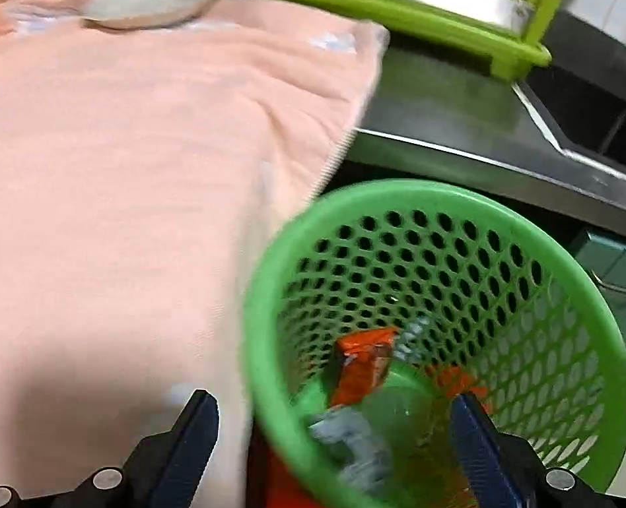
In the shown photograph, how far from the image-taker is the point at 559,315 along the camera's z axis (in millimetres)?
294

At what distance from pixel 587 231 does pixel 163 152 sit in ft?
1.300

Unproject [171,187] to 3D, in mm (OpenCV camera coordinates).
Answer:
(-80, -39, 219)

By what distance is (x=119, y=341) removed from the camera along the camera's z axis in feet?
0.506

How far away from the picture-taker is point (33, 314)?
0.155 metres

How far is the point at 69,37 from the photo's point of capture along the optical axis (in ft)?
1.233

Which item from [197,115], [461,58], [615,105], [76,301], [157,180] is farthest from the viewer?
[615,105]

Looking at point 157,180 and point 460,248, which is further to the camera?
point 460,248

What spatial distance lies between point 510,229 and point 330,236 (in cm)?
15.4

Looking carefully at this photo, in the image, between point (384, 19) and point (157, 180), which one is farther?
point (384, 19)

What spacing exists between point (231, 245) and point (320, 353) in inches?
9.04

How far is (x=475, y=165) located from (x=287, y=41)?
0.211m

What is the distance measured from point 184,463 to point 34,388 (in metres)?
0.098

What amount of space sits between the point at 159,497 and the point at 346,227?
0.259 metres

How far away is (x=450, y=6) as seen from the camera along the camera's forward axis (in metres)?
0.389

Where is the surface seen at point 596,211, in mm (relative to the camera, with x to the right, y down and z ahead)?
(274, -48, 327)

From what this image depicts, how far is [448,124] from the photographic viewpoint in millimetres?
341

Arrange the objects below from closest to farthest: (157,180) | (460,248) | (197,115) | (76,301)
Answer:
(76,301), (157,180), (197,115), (460,248)

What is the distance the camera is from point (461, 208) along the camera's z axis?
12.56 inches

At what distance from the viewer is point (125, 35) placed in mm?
380

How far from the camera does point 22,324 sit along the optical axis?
15.0 centimetres

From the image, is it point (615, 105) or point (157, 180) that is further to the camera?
point (615, 105)

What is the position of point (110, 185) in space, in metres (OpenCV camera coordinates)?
(-0.117, -0.042, 0.214)
